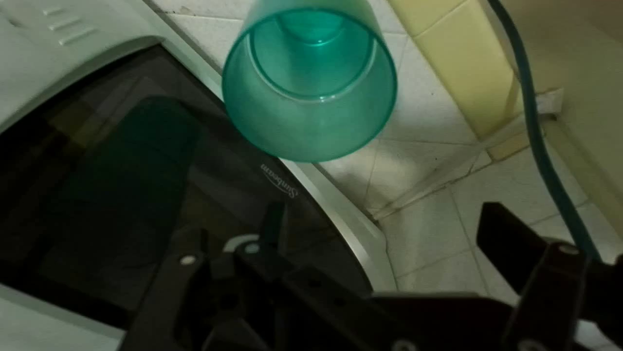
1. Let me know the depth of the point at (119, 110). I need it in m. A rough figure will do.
0.21 m from the camera.
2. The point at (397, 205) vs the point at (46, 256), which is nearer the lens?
Going with the point at (46, 256).
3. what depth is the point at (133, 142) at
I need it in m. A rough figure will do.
About 0.22 m.
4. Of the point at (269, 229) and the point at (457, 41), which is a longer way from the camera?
The farther one is the point at (457, 41).
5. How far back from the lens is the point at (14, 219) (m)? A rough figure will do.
Approximately 0.14 m.
